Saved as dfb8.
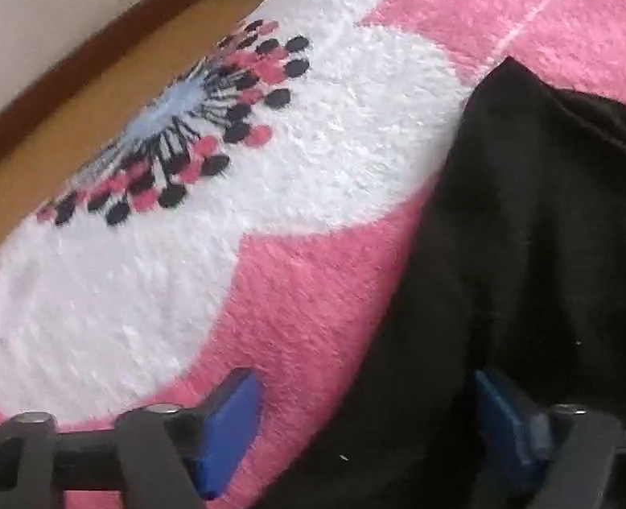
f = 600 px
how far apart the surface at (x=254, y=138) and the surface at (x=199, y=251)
1.9 in
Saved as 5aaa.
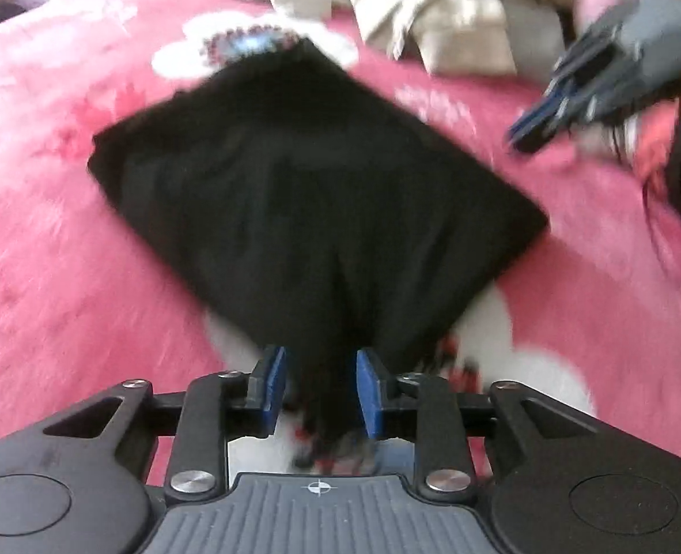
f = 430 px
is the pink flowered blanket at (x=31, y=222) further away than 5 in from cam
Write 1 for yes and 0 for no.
1
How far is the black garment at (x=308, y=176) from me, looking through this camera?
11.3 in
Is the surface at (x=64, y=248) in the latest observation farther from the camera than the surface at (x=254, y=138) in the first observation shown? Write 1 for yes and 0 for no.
1
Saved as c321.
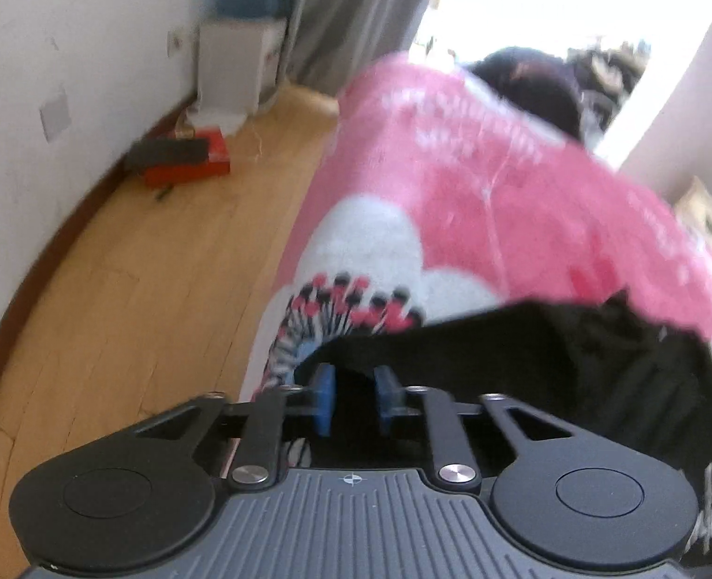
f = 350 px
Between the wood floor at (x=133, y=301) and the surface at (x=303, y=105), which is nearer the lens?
the wood floor at (x=133, y=301)
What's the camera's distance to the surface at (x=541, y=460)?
2.4 in
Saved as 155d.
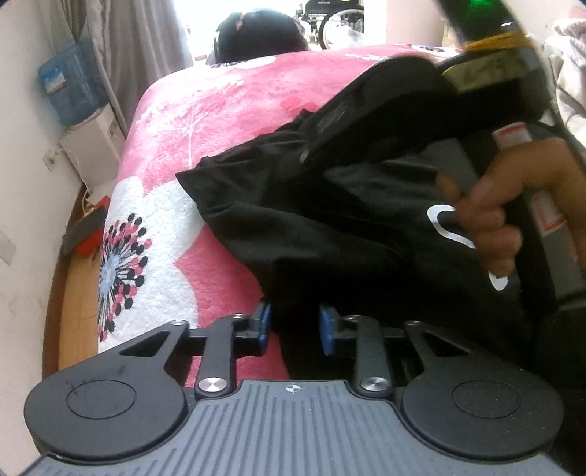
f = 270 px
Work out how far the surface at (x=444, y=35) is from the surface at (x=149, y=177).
74.1 in
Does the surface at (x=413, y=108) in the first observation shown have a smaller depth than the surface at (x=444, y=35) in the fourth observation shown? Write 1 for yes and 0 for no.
1
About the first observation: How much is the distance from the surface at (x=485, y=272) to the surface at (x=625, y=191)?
2.2 in
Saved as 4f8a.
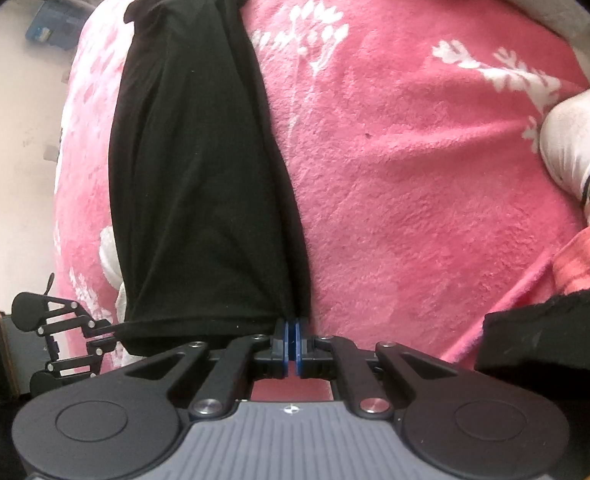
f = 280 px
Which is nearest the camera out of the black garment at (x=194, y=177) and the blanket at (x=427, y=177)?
the blanket
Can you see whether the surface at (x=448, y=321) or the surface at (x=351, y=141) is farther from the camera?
the surface at (x=351, y=141)
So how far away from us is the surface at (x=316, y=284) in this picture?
6.9 in
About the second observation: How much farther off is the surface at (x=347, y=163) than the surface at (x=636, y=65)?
4.5 in
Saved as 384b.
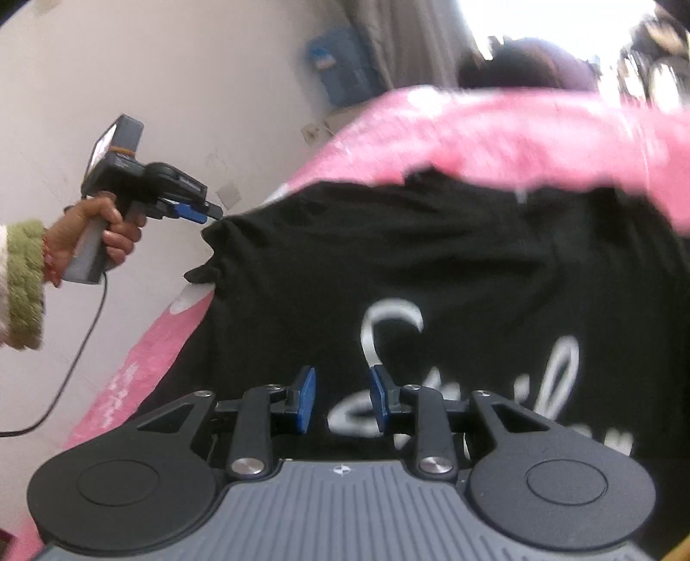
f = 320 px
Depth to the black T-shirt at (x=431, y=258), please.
8.5 in
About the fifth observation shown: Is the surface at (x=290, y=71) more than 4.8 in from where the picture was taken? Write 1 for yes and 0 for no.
1
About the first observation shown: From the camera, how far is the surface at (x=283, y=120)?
8.3 in
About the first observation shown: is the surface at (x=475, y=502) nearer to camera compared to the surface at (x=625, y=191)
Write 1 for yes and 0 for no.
1
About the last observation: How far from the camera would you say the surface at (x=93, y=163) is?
10.1 in
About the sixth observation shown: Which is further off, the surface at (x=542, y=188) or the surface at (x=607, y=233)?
the surface at (x=542, y=188)
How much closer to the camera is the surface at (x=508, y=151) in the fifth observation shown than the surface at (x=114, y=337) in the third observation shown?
19.1 in
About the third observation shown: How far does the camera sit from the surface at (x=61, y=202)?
23.0 in
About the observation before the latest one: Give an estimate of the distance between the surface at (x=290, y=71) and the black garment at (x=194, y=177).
4.3 in
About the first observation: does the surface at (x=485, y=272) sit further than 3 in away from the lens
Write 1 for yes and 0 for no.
1
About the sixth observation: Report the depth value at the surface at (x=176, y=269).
39.5 in
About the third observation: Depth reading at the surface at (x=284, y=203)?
40.0 in
